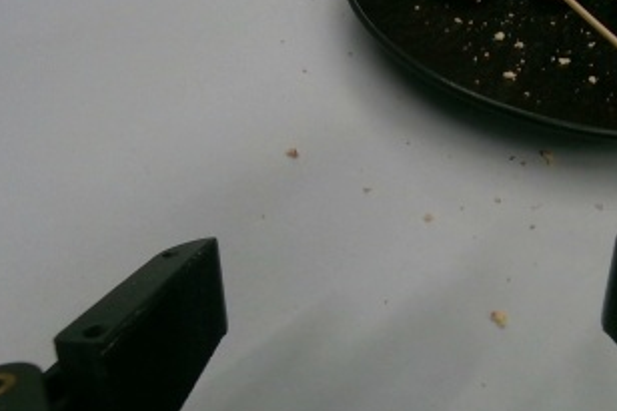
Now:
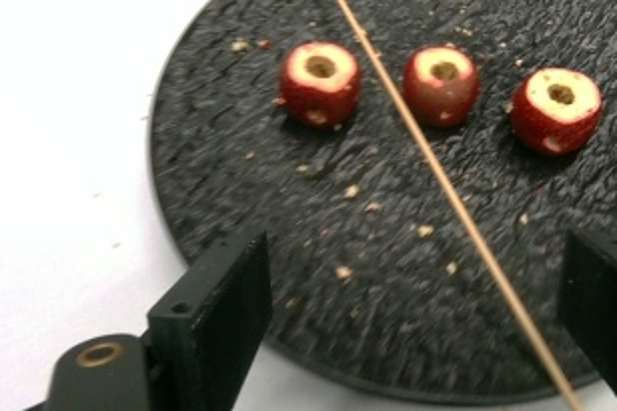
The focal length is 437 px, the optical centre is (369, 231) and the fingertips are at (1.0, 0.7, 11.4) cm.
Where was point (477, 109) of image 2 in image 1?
out of view
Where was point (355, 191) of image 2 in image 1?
[502, 36]
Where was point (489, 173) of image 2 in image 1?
[605, 32]
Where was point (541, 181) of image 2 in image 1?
out of view
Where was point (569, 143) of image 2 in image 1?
out of view
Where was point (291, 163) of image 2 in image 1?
[449, 15]
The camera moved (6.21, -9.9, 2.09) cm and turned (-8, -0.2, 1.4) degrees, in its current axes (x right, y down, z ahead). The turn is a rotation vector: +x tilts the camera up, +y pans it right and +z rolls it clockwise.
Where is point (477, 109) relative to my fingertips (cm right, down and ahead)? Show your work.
In image 1: out of view, so can't triangulate
Depth by eye ≈ 17.4 cm
Right of the camera = (x − centre x) × depth / focal length = (477 − 369) × 17.4 / 437 = 4.3 cm
Down from the camera = (y − centre y) × depth / focal length = (109 − 231) × 17.4 / 437 = -4.9 cm
From the fingertips = (right, down, depth) − fingertips = (4.3, -4.9, 17.4) − (1.0, 0.7, 11.4) = (3.3, -5.6, 6.0) cm
Between the fingers? no
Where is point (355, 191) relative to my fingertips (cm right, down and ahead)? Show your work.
In image 1: (502, 36)
Lens distortion: small
Corrected for the turn = (502, 36) rotated by (8, 0.2, -1.4) degrees = (508, -46)
Shift in y = -46 − 191 = -237 px
Pixels from centre = -46 − 231 = -277 px
Depth = (focal length × move down − pixels from centre × move ahead) / shift = (437 × (-9.9) − (-277) × 2.09) / (-237) = (-4326.3 − (-578.93)) / (-237) = -3747.37 / (-237) = 15.8 cm
Right of the camera = (x − centre x) × depth / focal length = (355 − 369) × 15.8 / 437 = -0.5 cm
Down from the camera = (y − centre y) × depth / focal length = (191 − 231) × 15.8 / 437 = -1.4 cm
From the fingertips = (right, down, depth) − fingertips = (-0.5, -1.4, 15.8) − (1.0, 0.7, 11.4) = (-1.5, -2.1, 4.4) cm
Between the fingers? no
